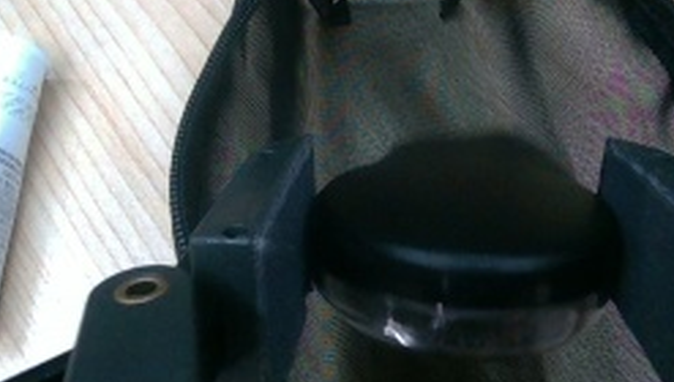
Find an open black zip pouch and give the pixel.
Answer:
[642,36]

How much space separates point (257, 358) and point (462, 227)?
0.04 m

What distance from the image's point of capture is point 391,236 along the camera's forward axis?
0.09m

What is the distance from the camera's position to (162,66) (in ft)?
0.68

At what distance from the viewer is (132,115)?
7.86 inches

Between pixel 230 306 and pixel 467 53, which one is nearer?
pixel 230 306

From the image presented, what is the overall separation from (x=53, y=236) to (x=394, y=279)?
13.2cm

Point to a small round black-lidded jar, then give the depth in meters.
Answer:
(462, 233), 0.089 meters

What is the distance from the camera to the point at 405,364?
6.17 inches

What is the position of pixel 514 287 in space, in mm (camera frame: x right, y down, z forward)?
(25, 14, 83)

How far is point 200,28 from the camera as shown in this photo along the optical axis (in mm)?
214

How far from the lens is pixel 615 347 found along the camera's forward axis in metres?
0.15

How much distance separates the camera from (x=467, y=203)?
0.10m

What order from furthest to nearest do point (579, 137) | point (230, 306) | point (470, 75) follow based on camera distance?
point (470, 75), point (579, 137), point (230, 306)

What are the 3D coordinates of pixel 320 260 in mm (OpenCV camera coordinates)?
(-2, 11, 96)

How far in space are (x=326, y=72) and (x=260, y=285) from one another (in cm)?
13.7

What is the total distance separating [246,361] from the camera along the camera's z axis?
0.08 metres

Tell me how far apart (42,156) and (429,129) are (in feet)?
0.40

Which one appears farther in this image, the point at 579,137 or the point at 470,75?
the point at 470,75
